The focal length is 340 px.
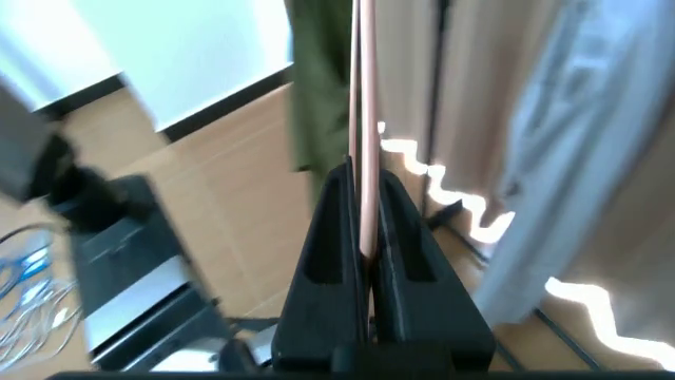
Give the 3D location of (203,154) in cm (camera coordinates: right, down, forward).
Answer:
(-64.4, -17.4, 167.8)

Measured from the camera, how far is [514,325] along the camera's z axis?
944mm

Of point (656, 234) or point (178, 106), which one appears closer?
point (656, 234)

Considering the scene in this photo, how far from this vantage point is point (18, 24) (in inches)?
65.61

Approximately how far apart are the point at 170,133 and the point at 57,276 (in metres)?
0.802

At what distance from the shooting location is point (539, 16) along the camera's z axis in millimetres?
702

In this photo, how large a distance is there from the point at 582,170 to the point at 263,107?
5.408 ft

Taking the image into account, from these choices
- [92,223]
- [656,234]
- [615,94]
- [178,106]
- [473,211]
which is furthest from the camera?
[178,106]

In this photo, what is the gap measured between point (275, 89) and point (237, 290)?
1125 mm

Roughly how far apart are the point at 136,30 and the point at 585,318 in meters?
1.912

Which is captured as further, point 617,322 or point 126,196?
point 617,322

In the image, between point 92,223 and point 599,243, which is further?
point 599,243

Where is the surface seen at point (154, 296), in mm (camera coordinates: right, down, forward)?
(-220, 130, 416)

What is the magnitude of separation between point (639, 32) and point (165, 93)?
1.793 m

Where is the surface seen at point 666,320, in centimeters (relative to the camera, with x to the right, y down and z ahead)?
(79.7, 31.3, 80.8)

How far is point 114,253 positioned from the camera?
466 mm

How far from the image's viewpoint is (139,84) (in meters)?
1.569

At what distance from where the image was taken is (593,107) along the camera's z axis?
0.284 meters

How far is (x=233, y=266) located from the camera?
1.284m

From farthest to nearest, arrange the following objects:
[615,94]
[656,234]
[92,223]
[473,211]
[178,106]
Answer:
[178,106] > [473,211] > [656,234] > [92,223] > [615,94]

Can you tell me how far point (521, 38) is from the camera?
0.760 meters

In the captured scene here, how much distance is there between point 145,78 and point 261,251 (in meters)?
0.991

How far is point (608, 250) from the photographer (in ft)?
2.777
